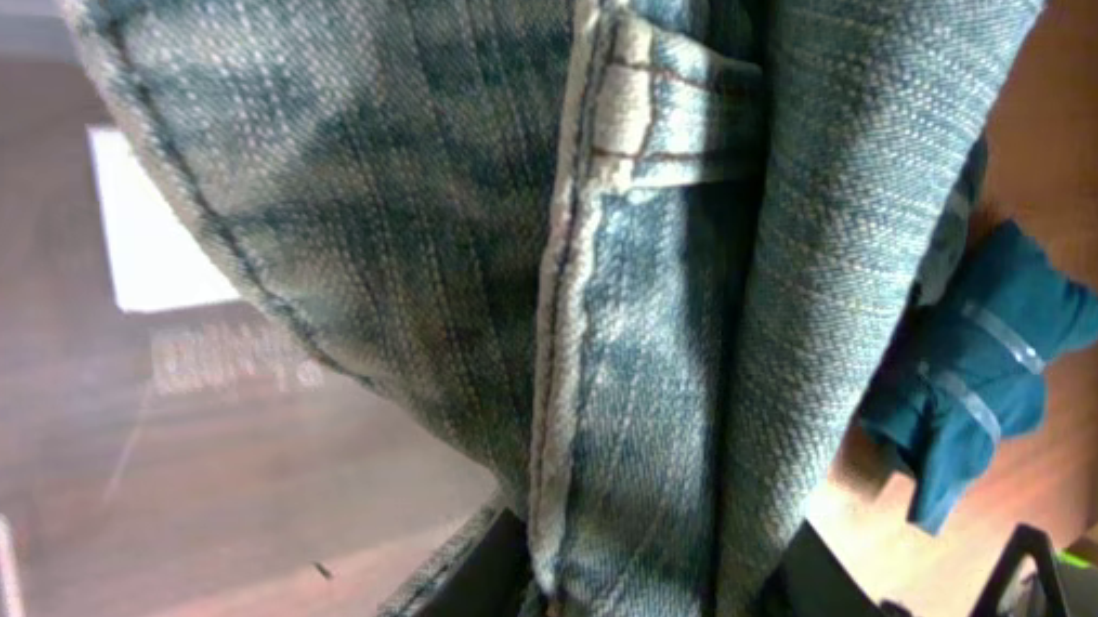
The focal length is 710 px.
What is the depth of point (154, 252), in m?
0.274
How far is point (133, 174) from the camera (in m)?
0.267
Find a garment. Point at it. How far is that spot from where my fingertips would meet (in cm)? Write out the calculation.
Where the fingertips would meet: pixel (648, 495), depth: about 9.5 cm
Garment: pixel (960, 388), depth: about 50.7 cm
Forward = object depth - fingertip depth = 50.7 - 9.5 = 41.2 cm
Right of the fingertips: about 22.1 cm
Down from the fingertips: about 6.9 cm
Straight-line distance = sqrt(forward^2 + right^2 + down^2) = sqrt(41.2^2 + 22.1^2 + 6.9^2) = 47.3 cm
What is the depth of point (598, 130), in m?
0.069
